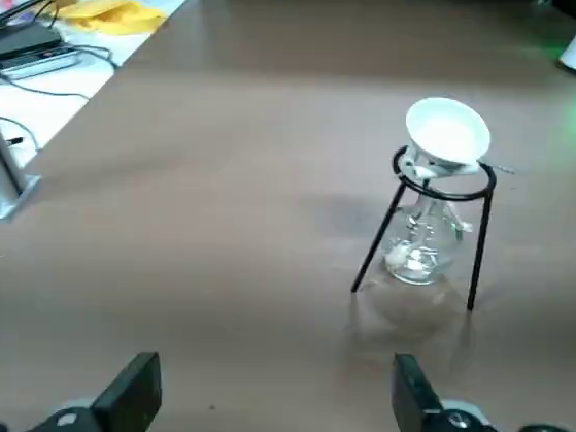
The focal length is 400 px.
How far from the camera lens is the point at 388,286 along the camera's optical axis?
38.6cm

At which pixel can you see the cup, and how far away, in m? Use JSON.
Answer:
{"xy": [448, 130], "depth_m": 0.305}

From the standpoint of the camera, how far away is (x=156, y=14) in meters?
1.033

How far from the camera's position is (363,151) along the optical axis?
0.578 meters

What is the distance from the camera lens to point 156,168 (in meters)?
0.533

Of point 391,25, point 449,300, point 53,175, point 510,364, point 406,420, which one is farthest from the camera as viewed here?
point 391,25

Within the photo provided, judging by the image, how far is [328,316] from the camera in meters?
0.358

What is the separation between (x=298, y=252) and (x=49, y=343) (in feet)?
0.776

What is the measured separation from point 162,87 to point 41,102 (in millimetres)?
194

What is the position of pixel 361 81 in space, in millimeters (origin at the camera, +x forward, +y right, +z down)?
(770, 141, -257)

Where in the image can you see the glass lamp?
(422, 246)

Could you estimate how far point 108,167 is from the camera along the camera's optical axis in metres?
0.532

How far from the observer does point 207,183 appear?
50.9 cm

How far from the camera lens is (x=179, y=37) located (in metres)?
0.945

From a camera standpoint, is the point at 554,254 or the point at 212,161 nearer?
the point at 554,254

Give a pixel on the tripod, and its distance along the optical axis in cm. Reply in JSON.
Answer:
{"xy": [481, 240], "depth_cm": 33.7}

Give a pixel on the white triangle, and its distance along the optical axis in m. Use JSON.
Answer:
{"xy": [469, 168], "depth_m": 0.294}

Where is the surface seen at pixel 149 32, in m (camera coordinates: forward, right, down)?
(0.972, -0.328, -0.437)

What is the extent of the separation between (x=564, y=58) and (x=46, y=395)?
1079 millimetres

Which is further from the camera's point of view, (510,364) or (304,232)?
(304,232)
